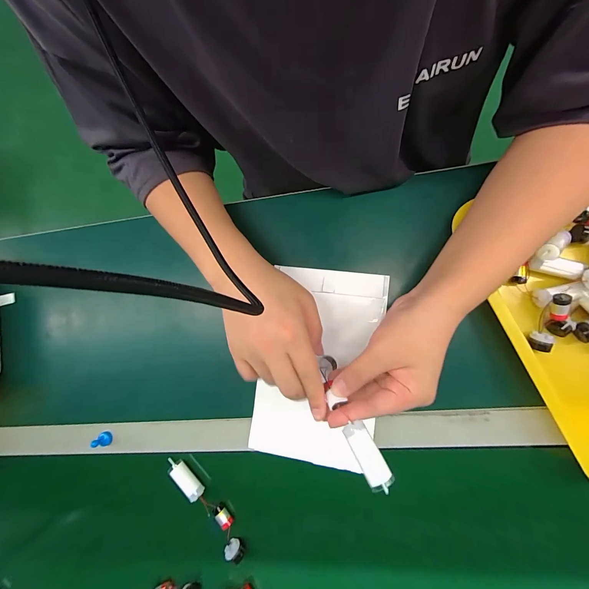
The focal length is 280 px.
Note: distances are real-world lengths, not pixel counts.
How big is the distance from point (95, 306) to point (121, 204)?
1.695m

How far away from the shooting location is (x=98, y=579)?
0.466 m

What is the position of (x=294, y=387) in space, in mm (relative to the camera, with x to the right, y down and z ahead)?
(0, 87, 263)

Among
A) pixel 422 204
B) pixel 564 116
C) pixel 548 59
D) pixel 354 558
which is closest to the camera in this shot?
pixel 548 59

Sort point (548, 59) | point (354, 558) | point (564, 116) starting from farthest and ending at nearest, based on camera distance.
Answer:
1. point (354, 558)
2. point (564, 116)
3. point (548, 59)

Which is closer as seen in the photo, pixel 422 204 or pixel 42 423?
pixel 422 204

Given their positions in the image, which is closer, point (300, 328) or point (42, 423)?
point (300, 328)

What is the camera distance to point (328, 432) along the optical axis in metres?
0.345

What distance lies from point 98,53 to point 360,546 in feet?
2.106

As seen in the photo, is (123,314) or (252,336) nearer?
(252,336)

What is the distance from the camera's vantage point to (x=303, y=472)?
46.0 cm

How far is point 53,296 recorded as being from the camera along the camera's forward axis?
428 millimetres

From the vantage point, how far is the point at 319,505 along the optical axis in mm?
436

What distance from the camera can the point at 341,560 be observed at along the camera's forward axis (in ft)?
1.309

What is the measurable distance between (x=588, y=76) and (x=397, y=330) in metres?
0.234

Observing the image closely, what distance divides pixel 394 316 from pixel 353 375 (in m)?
0.066

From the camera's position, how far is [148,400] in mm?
398

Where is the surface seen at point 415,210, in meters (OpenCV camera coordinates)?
(0.152, -0.106, 0.356)

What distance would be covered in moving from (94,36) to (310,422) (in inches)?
16.47

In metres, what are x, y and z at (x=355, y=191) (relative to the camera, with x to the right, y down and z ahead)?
(0.077, -0.131, 0.358)

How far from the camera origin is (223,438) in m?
0.371

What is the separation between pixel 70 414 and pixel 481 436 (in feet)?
1.809

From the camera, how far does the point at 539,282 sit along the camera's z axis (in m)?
0.347
